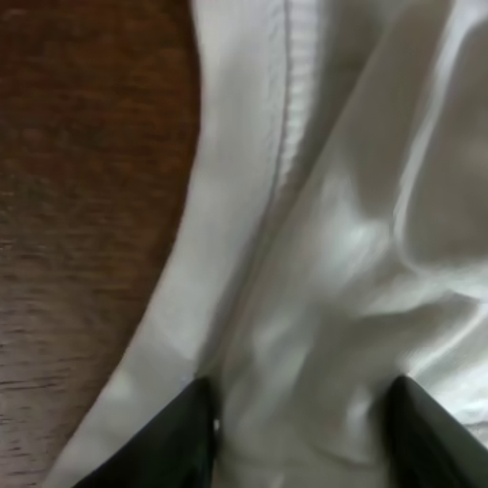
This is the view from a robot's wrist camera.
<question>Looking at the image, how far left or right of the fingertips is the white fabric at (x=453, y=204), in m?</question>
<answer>0.030 metres right.</answer>
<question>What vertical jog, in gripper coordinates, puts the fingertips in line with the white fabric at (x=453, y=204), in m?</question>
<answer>0.041 metres up.</answer>
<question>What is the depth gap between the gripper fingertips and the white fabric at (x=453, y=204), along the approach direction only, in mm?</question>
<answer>11 millimetres.</answer>
